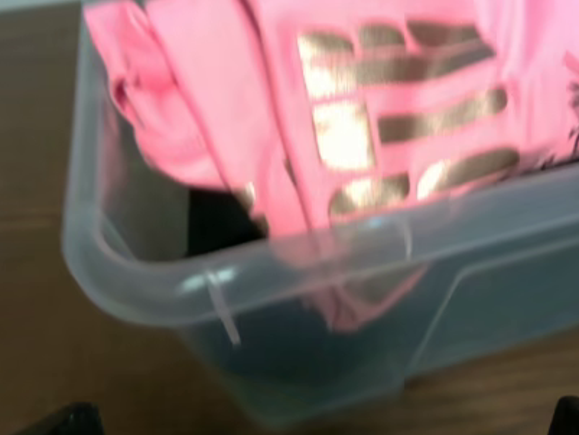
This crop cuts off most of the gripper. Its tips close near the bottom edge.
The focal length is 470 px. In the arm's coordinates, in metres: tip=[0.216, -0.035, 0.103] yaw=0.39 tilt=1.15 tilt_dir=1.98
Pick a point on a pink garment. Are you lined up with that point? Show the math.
Pink garment: at (399, 84)
Spot straight below the gripper: below the image
Error right in the image ≈ 0.026 m
Error up in the image ≈ 0.091 m
Image right, in the arm's axes = (cos(yaw), sin(yaw)) = (cos(0.39), sin(0.39)) = (0.925, 0.380)
Image up, in the arm's axes = (-sin(yaw), cos(yaw)) = (-0.380, 0.925)
Move = error right × image right + error up × image up = 0.026 × (0.925, 0.380) + 0.091 × (-0.380, 0.925) = (-0.011, 0.094) m
New position = tip + move = (0.216, -0.035) + (-0.011, 0.094) = (0.205, 0.059) m
Distance to move = √((-0.011)² + 0.094²) = 0.095 m
Lined up (within 0.02 m)? 0.095 ≥ 0.02, so no
